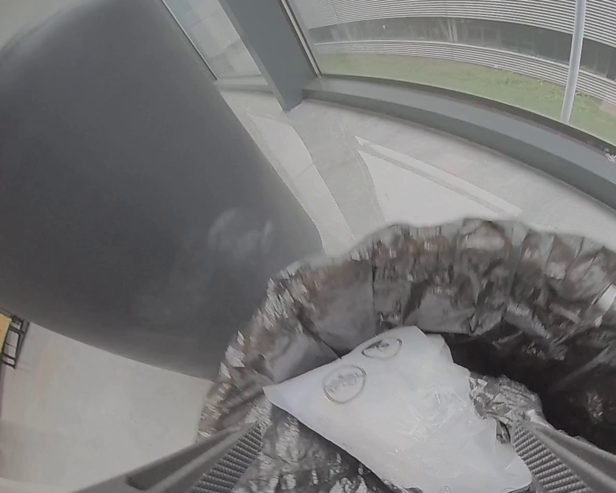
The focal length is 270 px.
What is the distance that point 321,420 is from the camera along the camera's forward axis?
72.6cm

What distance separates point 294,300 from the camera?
0.794 meters

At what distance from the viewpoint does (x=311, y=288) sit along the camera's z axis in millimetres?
777

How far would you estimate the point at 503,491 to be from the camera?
40.9 centimetres

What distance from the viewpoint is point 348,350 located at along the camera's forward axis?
0.927m

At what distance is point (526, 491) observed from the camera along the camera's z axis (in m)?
0.372

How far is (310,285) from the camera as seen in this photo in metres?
0.780

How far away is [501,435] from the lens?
516mm
